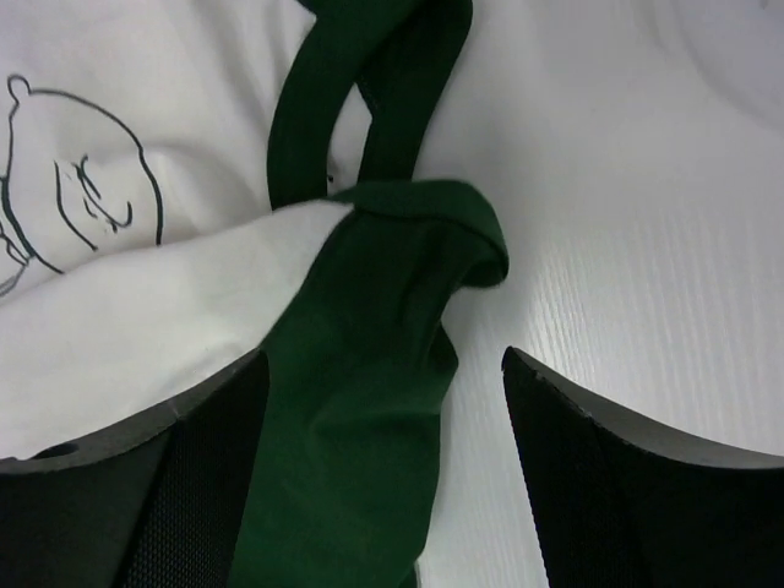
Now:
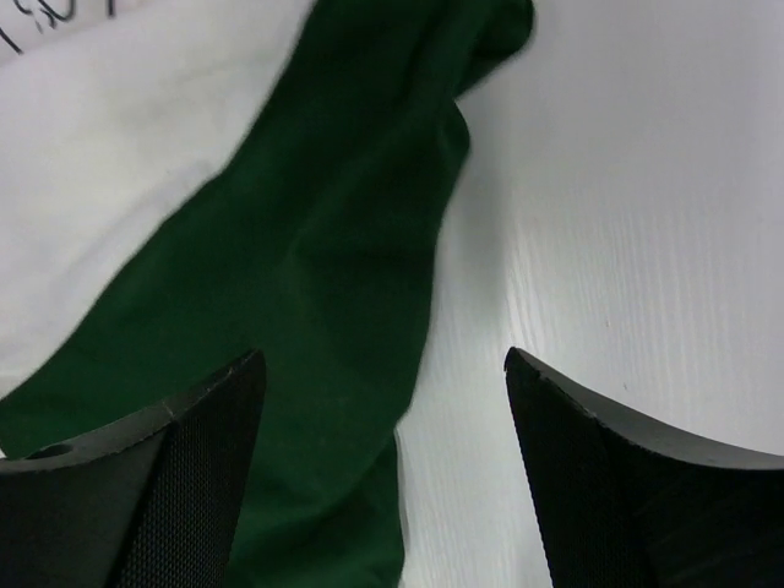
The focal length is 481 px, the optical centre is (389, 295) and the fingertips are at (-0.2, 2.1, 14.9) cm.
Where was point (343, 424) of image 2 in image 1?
[365, 559]
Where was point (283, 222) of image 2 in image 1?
[306, 393]
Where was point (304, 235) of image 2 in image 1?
[322, 419]
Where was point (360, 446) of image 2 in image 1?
[382, 577]
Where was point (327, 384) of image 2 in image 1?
[349, 524]
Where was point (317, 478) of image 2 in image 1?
out of view
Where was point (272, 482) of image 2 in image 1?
out of view
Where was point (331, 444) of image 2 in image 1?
[355, 573]
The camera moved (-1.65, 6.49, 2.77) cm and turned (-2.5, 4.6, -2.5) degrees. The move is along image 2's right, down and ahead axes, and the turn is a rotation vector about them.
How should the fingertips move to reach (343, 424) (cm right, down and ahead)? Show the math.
Same point in image 1: (365, 559)
Lens distortion: small
With the camera's turn undone = (365, 559) rotated by (2.5, -4.6, 2.5) degrees = (316, 532)
Parallax in y = 532 - 424 = 108 px
Pixels from centre = 532 - 295 = 237 px
Depth = (focal length · move down - pixels from centre · move ahead) / parallax = (481 · 6.49 - 237 · 2.77) / 108 = (3121.69 - 656.49) / 108 = 2465.2 / 108 = 22.8 cm
Right of the camera = (x - centre x) · depth / focal length = (343 - 389) · 22.8 / 481 = -2.2 cm
Down from the camera = (y - centre y) · depth / focal length = (424 - 295) · 22.8 / 481 = 6.1 cm
From the fingertips = (right, down, depth) - fingertips = (-2.2, 6.1, 22.8) - (-0.2, 2.1, 14.9) = (-2.0, 4.0, 7.9) cm
Between the fingers? no
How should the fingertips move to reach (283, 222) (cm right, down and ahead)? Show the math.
Same point in image 1: (306, 393)
Lens distortion: small
With the camera's turn undone = (306, 393) rotated by (2.5, -4.6, 2.5) degrees = (263, 368)
Parallax in y = 368 - 222 = 146 px
Pixels from centre = 368 - 295 = 73 px
Depth = (focal length · move down - pixels from centre · move ahead) / parallax = (481 · 6.49 - 73 · 2.77) / 146 = (3121.69 - 202.21) / 146 = 2919.48 / 146 = 20.0 cm
Right of the camera = (x - centre x) · depth / focal length = (283 - 389) · 20.0 / 481 = -4.4 cm
Down from the camera = (y - centre y) · depth / focal length = (222 - 295) · 20.0 / 481 = -3.0 cm
From the fingertips = (right, down, depth) - fingertips = (-4.4, -3.0, 20.0) - (-0.2, 2.1, 14.9) = (-4.2, -5.1, 5.1) cm
Between the fingers? no
